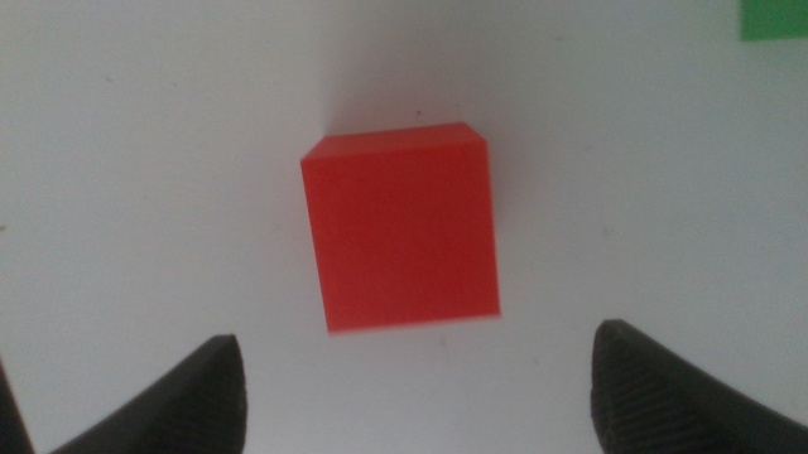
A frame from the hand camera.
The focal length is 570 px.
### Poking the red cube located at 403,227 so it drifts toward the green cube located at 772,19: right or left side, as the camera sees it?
left

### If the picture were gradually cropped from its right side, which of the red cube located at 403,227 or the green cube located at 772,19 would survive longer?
the red cube

